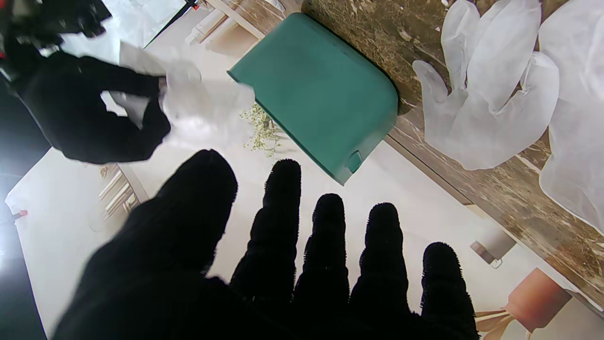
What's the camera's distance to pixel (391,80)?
34.4cm

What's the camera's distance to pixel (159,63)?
23.0cm

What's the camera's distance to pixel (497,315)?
48.7cm

